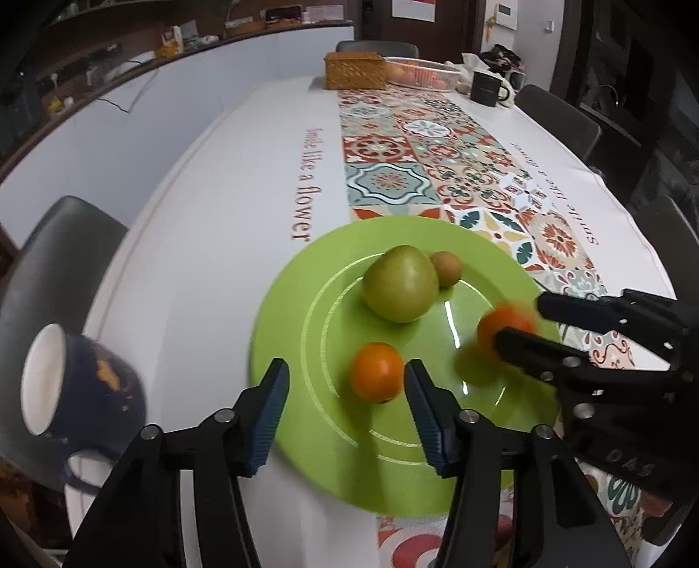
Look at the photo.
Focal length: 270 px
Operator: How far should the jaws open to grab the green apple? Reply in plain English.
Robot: The span of the green apple from edge to edge is 2.0 in.
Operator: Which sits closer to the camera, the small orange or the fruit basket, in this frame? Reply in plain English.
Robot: Between the small orange and the fruit basket, the one more in the foreground is the small orange.
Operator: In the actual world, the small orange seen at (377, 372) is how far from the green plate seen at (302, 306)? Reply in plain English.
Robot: In the real scene, the small orange and the green plate are separated by 2.9 in, point to point.
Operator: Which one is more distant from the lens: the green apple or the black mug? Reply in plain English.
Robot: Measured from the camera, the farther of the green apple and the black mug is the black mug.
